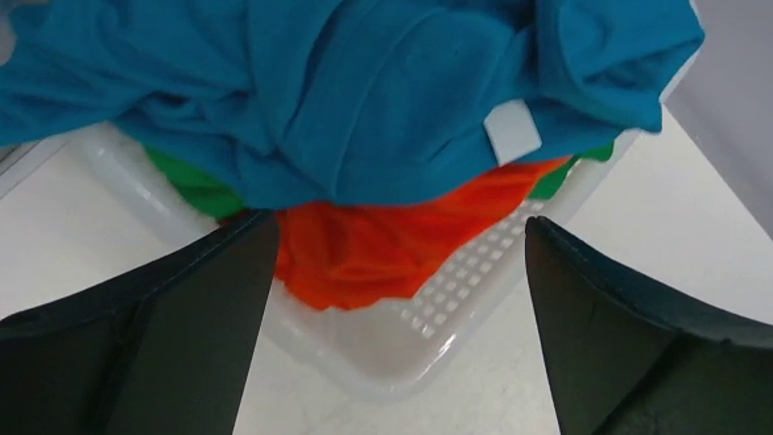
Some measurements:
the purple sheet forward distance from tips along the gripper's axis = purple sheet not found
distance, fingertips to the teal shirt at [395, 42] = 7 centimeters
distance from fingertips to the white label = 9 centimeters
